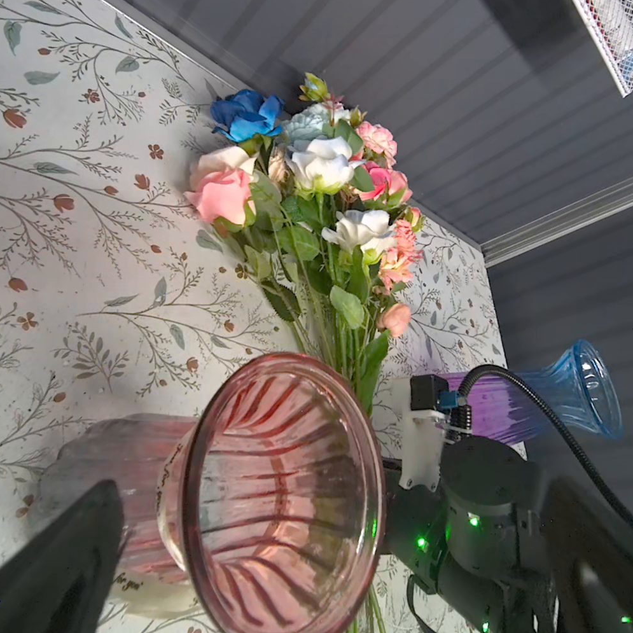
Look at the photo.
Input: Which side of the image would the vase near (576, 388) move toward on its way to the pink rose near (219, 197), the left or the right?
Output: left
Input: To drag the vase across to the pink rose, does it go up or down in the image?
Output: up
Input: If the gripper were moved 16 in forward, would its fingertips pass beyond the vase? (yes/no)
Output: Yes.
